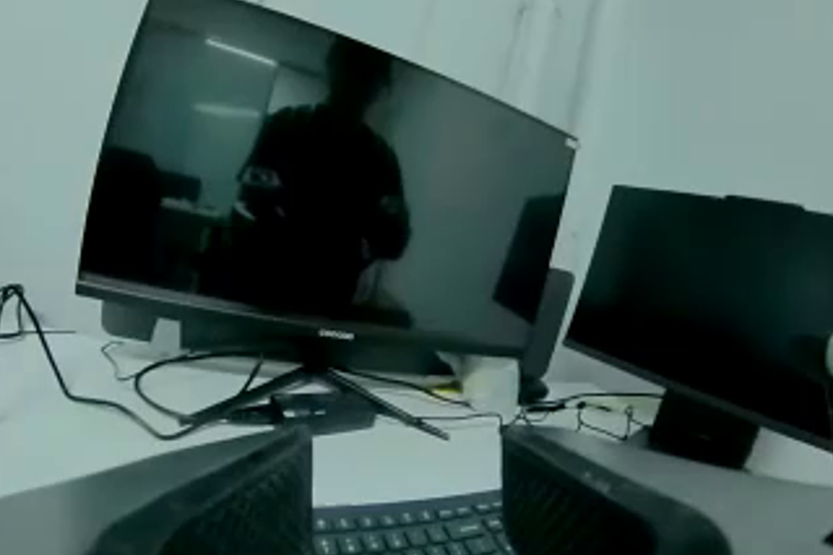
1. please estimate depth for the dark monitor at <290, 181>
432 mm
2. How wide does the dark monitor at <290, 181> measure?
357 mm
